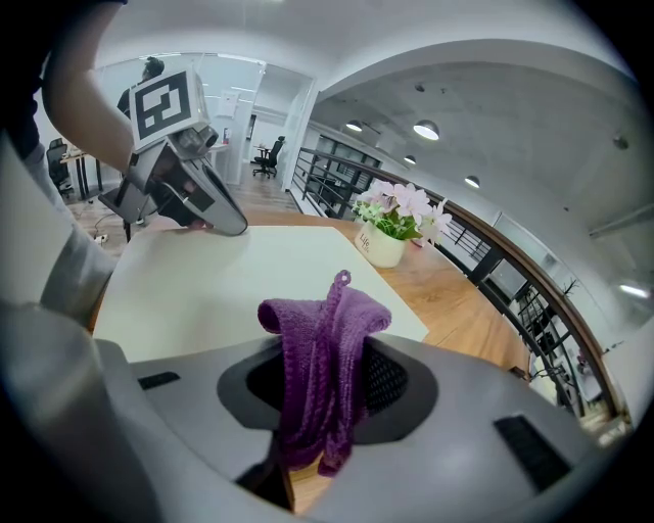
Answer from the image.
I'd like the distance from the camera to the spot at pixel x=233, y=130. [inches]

The depth is 79.5 inches.

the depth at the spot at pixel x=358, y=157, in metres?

Its depth is about 5.414 metres.

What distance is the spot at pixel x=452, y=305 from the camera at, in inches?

Somewhere near 13.0 inches.

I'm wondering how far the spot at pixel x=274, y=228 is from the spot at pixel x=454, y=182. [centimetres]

About 615.9 centimetres apart.

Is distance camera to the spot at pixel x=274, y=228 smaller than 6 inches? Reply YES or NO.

NO

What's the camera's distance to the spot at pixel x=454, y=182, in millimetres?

4013 millimetres.

